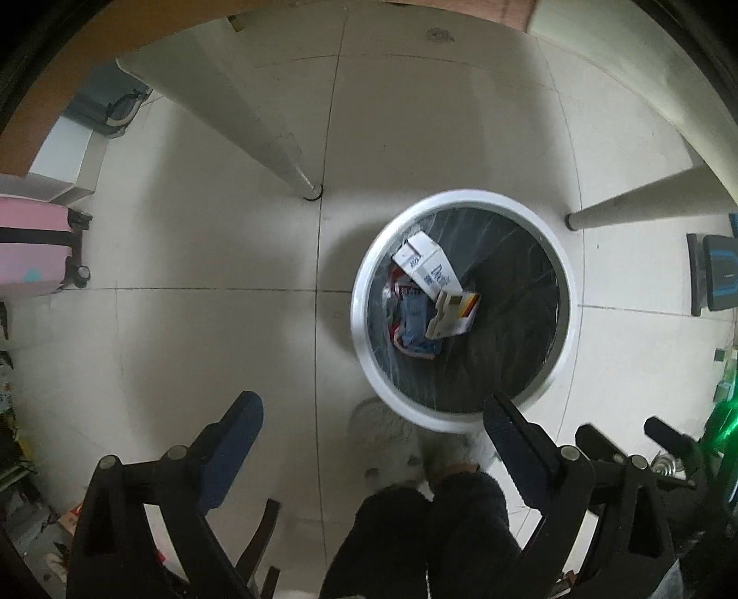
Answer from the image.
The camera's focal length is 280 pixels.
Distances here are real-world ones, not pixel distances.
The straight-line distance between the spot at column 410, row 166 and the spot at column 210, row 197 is 36.7 cm.
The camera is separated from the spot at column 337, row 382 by 46.0 cm.
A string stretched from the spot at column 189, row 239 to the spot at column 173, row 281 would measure 8.9 cm.
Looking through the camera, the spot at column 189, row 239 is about 44.3 cm away.
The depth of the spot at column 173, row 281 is 45.1 cm.
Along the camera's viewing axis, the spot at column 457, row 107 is 40.7 cm out.
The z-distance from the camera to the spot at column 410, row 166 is 42.3 cm.
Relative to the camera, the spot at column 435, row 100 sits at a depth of 40.7 cm.
